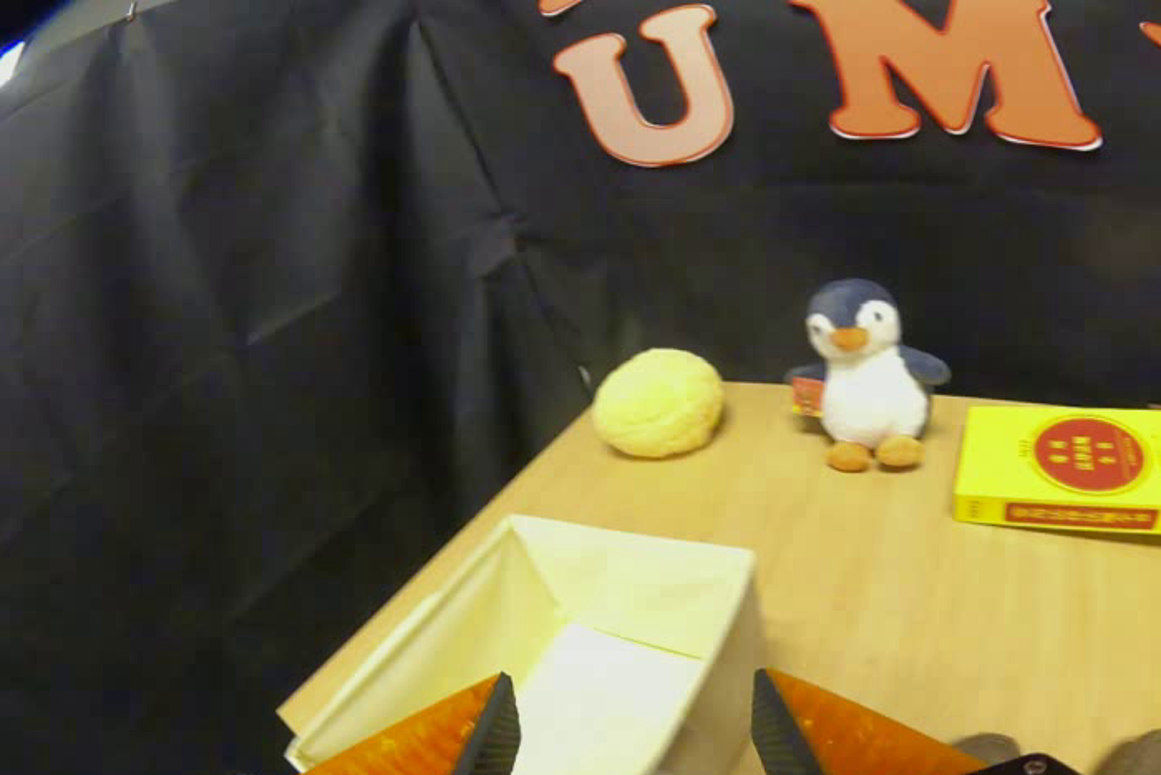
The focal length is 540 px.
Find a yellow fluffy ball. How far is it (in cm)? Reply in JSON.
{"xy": [659, 404], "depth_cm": 65.9}
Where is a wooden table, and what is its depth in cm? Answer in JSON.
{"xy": [972, 638], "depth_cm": 35.8}
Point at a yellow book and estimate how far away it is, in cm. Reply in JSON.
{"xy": [1080, 468], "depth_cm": 39.2}
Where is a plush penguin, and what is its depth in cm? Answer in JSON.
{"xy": [868, 375], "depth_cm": 55.2}
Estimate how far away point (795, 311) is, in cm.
84.4
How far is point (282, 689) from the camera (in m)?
0.81
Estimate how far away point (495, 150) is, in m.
0.97
